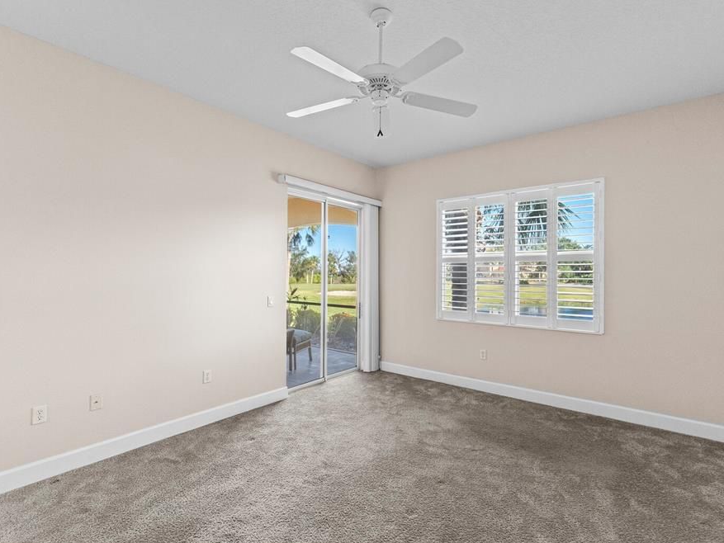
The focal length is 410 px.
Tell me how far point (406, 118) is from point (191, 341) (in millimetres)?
2743

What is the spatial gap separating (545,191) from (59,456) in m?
4.52

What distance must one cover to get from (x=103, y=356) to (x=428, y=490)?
7.77ft

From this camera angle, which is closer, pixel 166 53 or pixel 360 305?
pixel 166 53

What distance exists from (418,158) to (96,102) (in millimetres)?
3392

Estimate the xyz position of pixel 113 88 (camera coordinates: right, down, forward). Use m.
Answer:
(-1.78, -1.31, 2.96)

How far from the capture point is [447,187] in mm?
4877

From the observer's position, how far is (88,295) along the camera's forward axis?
112 inches

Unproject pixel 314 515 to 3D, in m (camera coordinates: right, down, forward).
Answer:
(-0.25, 1.32, 2.25)

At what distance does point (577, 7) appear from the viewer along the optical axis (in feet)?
7.16

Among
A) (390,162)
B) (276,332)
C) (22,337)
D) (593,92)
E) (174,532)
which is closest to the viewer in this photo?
(174,532)

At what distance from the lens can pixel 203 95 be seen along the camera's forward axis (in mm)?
3369

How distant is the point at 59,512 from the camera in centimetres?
228

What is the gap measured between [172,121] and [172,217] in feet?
2.53

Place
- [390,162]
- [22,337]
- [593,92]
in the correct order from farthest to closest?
[390,162] > [593,92] > [22,337]

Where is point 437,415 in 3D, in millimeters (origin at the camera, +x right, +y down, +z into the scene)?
(698, 1320, 3780)

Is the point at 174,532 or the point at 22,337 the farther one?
the point at 22,337

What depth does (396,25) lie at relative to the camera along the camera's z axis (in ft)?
7.71

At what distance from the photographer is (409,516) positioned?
88.4 inches

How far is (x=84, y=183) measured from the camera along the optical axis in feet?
9.25

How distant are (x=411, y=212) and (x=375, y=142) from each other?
3.60 feet

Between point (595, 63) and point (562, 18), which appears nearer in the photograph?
point (562, 18)

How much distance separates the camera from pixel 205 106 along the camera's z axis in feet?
11.6
